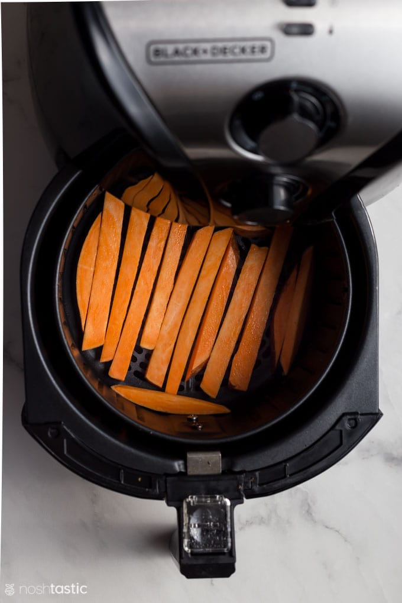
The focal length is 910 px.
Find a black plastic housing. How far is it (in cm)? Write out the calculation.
Location: (165, 454)
Opposite edges: (24, 328), (365, 433)
Size in pixels = √((365 − 24)² + (433 − 328)²) = 357 px
Actual size ≈ 23.8 cm
Distance = focal length × actual size ÷ size in pixels = 910 × 23.8 ÷ 357 = 60.7 cm
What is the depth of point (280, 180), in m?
0.525
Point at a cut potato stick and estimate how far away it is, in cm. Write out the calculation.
Location: (196, 307)
Opposite edges: (168, 392), (225, 229)
Size in pixels = √((225 − 168)² + (392 − 229)²) = 173 px
Actual size ≈ 13.1 cm
Distance = focal length × actual size ÷ size in pixels = 910 × 13.1 ÷ 173 = 68.9 cm
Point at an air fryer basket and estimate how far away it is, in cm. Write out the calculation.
Location: (265, 381)
Opposite edges: (57, 298), (334, 356)
Size in pixels = √((334 − 57)² + (356 − 298)²) = 283 px
Actual size ≈ 20.5 cm
Distance = focal length × actual size ÷ size in pixels = 910 × 20.5 ÷ 283 = 65.9 cm
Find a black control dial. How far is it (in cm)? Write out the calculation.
Location: (285, 120)
Opposite edges: (230, 129), (339, 112)
Size in pixels = √((339 − 230)² + (129 − 112)²) = 110 px
Actual size ≈ 6.0 cm
Distance = focal length × actual size ÷ size in pixels = 910 × 6.0 ÷ 110 = 49.6 cm
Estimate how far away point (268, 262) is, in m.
0.689
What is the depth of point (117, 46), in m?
0.495
